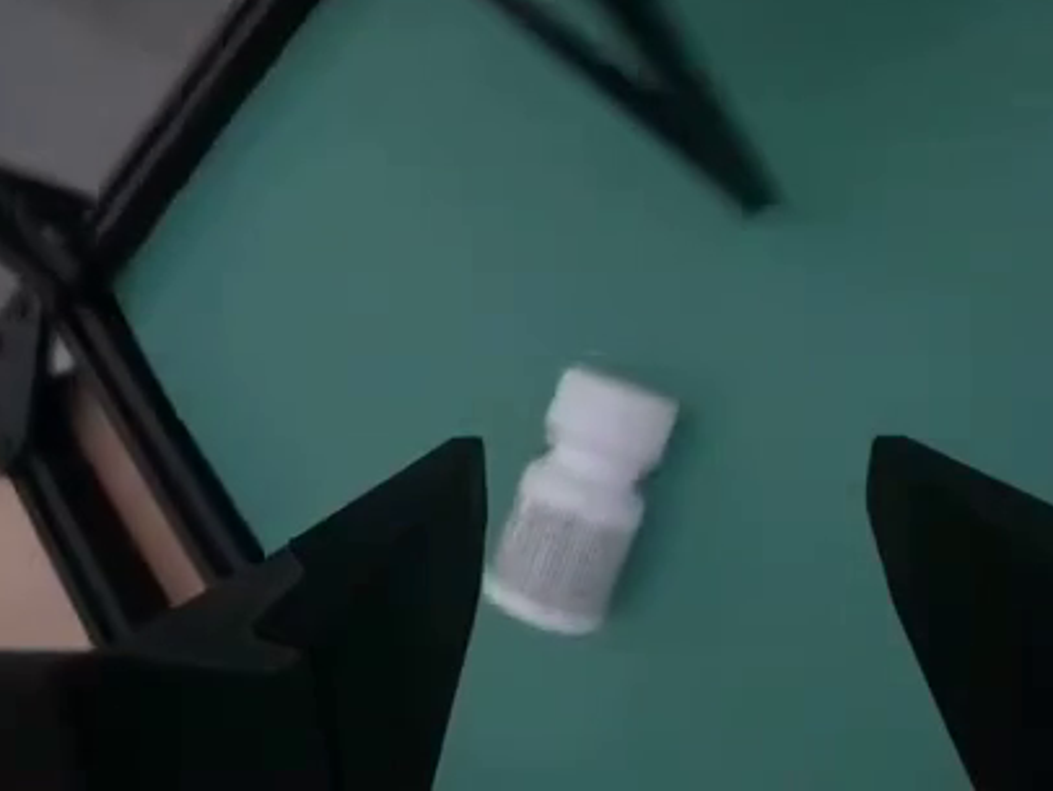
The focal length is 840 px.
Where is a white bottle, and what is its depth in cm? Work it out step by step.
Position in the image: (577, 517)
Endpoints: (534, 625), (625, 383)
Span in the image = sqrt((625 - 534)^2 + (625 - 383)^2) = 259 px
Real span: about 7.0 cm
Distance = focal length * real span / span in the image = 840 * 7.0 / 259 = 22.7 cm
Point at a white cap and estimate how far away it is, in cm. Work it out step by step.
Position in the image: (610, 418)
Endpoints: (554, 399), (666, 441)
Span in the image = sqrt((666 - 554)^2 + (441 - 399)^2) = 120 px
Real span: about 3.3 cm
Distance = focal length * real span / span in the image = 840 * 3.3 / 120 = 23.1 cm
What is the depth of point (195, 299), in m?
0.337
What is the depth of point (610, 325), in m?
0.264
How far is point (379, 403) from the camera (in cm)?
29.2
